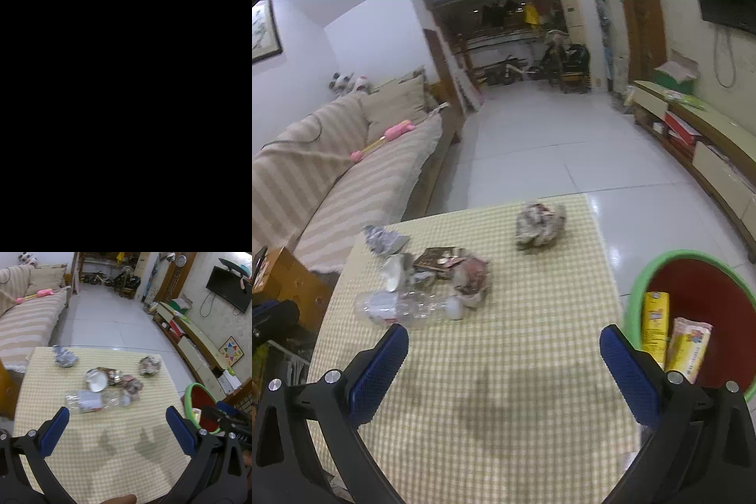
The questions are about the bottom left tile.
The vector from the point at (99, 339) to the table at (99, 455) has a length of 115.9 cm.
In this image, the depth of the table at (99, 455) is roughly 23.0 cm.
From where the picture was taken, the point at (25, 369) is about 34.0 cm away.
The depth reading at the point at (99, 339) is 119.9 cm.
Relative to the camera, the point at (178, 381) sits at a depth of 117.0 cm.
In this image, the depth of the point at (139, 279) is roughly 220.1 cm.
